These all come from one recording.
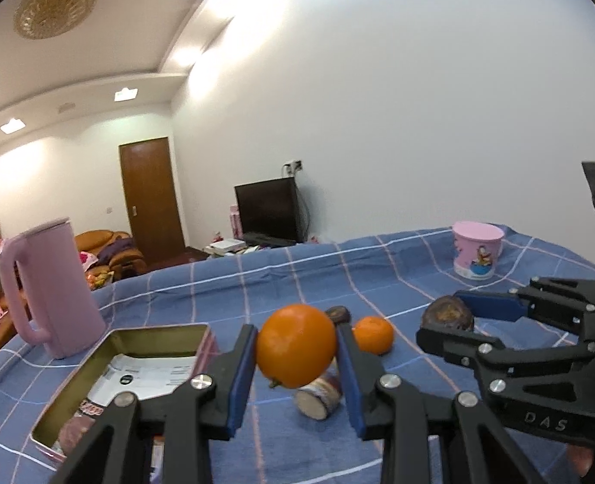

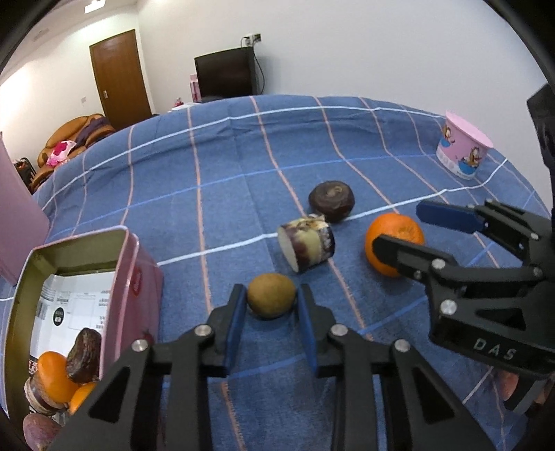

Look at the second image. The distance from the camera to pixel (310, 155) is 24.5 cm.
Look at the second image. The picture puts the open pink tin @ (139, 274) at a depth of 10.8 cm.
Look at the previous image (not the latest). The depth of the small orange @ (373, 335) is 24.9 cm.
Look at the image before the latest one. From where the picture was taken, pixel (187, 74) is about 304.4 cm away.
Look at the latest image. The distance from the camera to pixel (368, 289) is 13.1 cm.
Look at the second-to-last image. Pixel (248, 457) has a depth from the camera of 14.6 cm.
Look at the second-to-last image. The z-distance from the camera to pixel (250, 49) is 186.8 cm.
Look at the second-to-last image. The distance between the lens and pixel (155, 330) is 27.2 cm.
